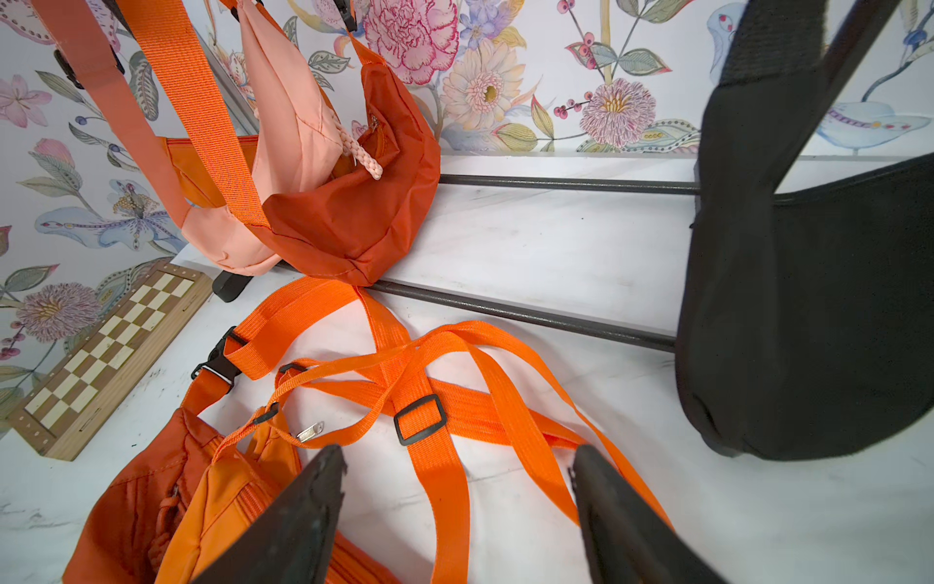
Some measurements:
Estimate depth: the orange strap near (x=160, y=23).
Roughly 21.2 cm from the viewpoint.

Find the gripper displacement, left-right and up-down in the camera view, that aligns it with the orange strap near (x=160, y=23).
19.5 cm left and 13.3 cm up should do it.

